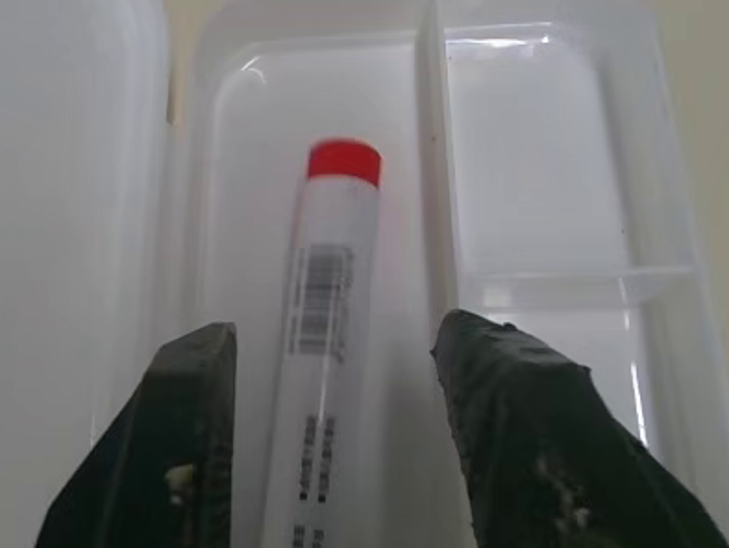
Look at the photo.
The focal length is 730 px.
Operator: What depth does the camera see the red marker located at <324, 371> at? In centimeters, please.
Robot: Approximately 11.6 centimeters.
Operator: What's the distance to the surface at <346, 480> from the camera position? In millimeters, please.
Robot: 114 millimeters or so.
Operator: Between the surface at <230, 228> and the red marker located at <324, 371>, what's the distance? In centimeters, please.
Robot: Approximately 3.7 centimeters.
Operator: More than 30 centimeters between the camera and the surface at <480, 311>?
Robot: No.
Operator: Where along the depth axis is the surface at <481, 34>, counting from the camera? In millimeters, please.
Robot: Approximately 151 millimeters.
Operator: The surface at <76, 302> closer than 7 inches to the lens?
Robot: Yes.
